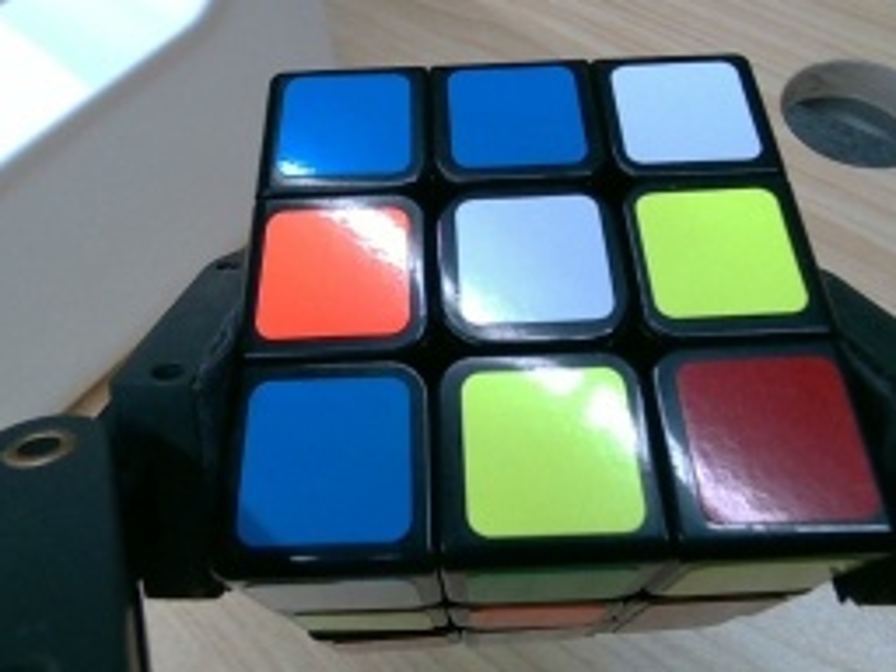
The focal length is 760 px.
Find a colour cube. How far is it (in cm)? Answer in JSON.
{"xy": [551, 456], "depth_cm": 6.9}
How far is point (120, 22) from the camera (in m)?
0.300
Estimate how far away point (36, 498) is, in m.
0.061
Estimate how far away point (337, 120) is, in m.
0.090
